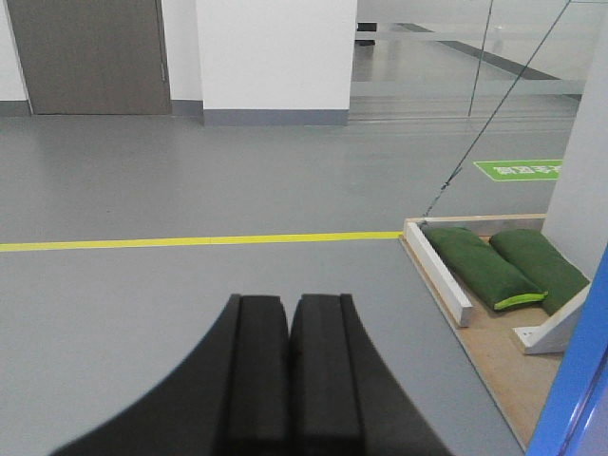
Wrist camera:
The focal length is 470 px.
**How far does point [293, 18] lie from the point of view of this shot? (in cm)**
283.2

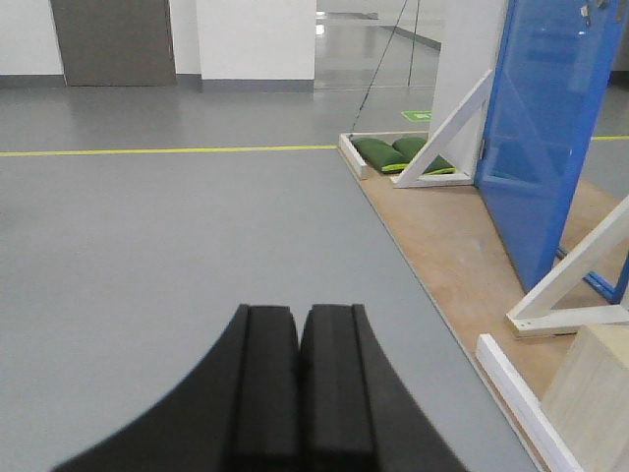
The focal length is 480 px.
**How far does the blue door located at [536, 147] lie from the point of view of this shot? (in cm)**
162.3

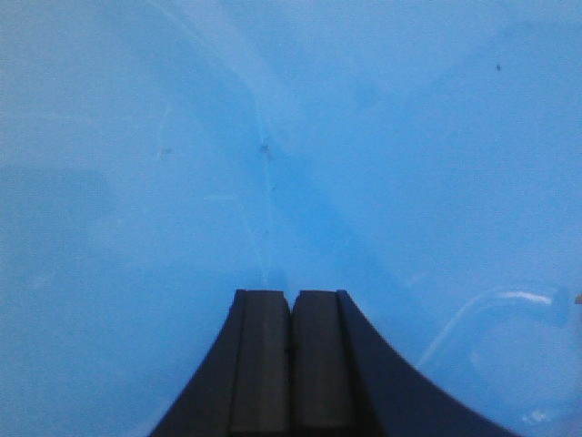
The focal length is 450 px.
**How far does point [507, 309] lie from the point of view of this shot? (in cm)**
14.4

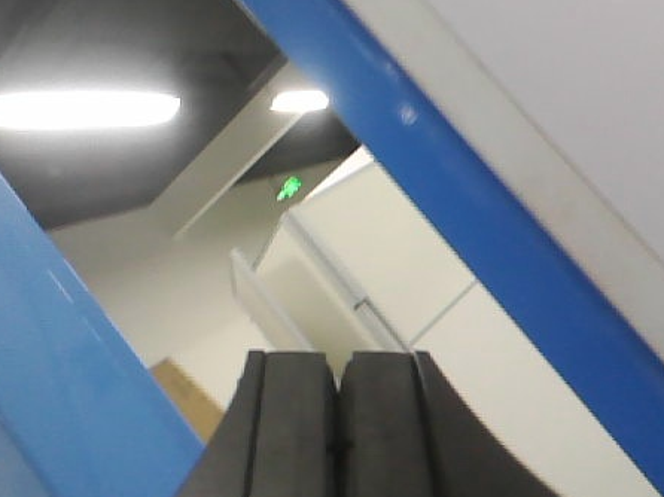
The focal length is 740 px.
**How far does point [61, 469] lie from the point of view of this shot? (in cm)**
23.1

